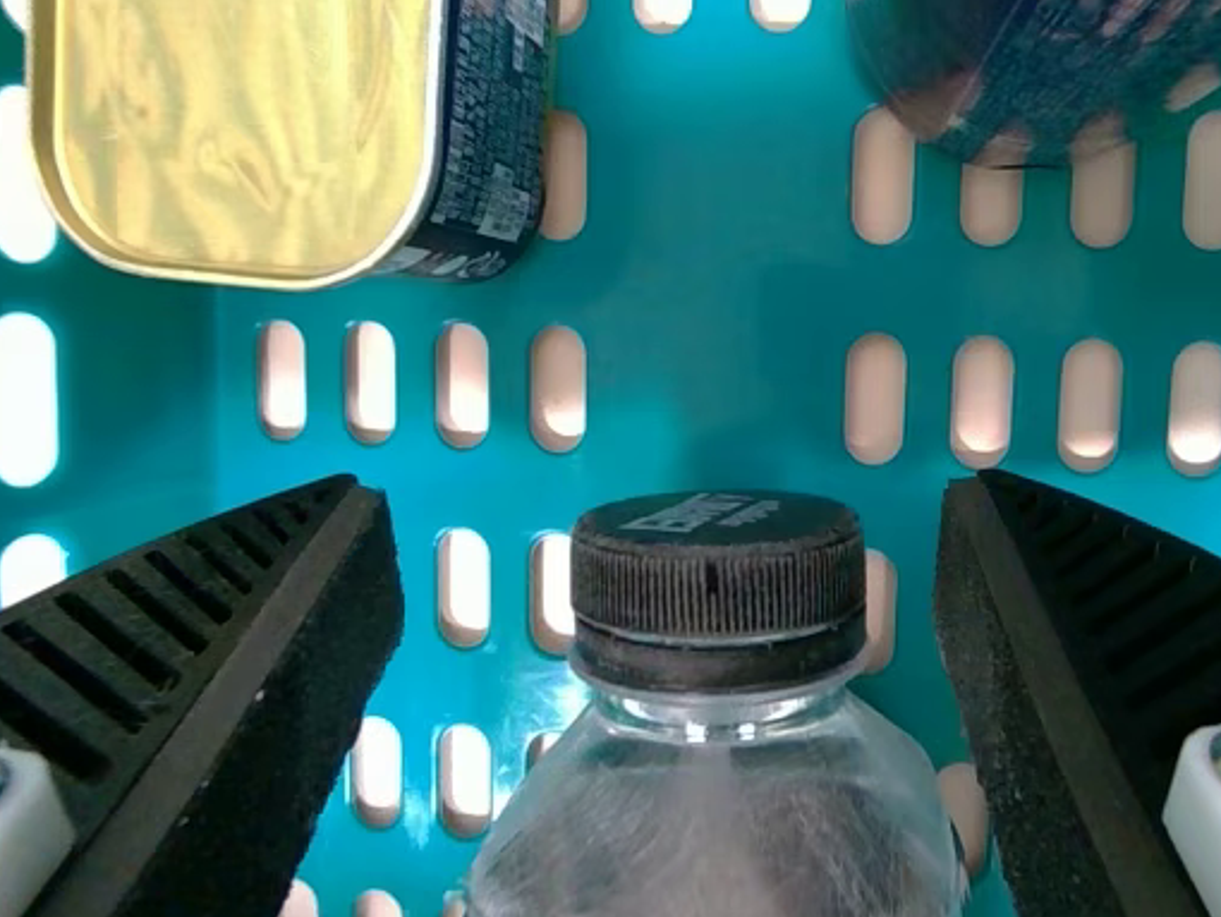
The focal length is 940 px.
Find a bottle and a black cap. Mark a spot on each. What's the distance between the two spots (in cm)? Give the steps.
Bottle: at (726, 836), depth ≈ 10.8 cm
Black cap: at (712, 587), depth ≈ 10.9 cm
Offset across the image ≈ 2.9 cm
Depth offset = 10.9 − 10.8 = 0.1 cm
Straight-line distance = √(offset across the image² + depth offset²) = √(2.9² + 0.1²) = 2.9 cm
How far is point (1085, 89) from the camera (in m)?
0.10
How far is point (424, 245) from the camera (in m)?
0.12
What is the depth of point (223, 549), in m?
0.10
